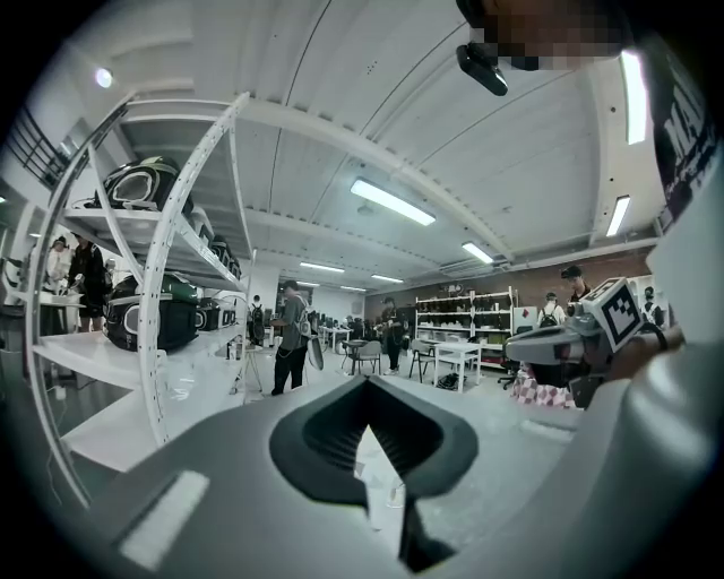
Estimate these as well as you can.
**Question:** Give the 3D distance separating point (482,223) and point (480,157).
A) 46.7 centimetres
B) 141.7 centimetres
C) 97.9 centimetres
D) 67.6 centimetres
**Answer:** B

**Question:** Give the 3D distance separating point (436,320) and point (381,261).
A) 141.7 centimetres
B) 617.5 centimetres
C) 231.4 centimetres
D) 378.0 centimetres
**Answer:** C

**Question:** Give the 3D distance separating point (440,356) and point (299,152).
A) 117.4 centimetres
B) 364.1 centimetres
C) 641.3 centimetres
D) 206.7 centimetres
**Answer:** B

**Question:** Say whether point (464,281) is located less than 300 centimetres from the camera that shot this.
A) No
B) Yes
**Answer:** A

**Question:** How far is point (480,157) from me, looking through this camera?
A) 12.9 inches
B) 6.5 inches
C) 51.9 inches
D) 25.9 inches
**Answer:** C

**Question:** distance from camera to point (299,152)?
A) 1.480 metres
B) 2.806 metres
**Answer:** A

